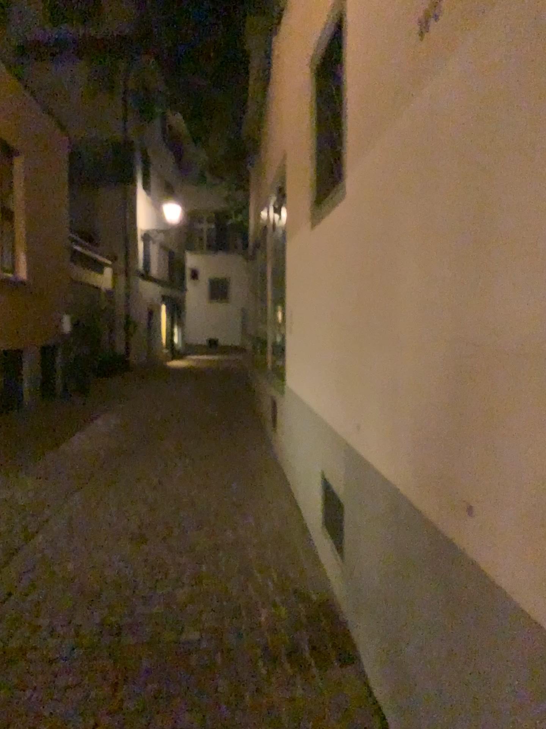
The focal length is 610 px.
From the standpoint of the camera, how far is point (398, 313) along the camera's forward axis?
2162 millimetres

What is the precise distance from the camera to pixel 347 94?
2848 millimetres

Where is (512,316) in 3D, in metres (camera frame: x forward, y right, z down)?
(1.29, 0.51, -0.08)

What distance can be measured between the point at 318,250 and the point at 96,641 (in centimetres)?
257

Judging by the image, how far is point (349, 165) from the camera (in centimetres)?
287

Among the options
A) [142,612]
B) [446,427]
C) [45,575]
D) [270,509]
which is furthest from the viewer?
[270,509]

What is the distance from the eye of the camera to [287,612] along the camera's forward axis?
3102 mm

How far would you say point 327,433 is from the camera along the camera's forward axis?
3.50 metres

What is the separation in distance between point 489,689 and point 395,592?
76 cm

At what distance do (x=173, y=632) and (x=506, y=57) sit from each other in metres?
2.72

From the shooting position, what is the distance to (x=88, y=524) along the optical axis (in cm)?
453

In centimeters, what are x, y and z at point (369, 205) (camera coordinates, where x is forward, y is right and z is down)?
(254, 41, -63)

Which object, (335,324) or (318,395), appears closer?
(335,324)

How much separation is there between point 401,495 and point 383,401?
385 millimetres

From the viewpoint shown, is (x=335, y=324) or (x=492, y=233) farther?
(x=335, y=324)

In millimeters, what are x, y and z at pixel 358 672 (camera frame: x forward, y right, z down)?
(2582, 365, 1328)

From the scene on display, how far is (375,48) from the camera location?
240 cm

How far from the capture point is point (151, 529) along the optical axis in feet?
14.4

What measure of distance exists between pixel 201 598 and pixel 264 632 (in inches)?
20.1

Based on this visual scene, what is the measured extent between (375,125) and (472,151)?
1.01 metres

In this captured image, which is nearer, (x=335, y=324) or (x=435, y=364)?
(x=435, y=364)

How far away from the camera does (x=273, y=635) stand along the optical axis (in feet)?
9.47

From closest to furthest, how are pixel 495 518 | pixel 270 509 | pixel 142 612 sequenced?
pixel 495 518, pixel 142 612, pixel 270 509
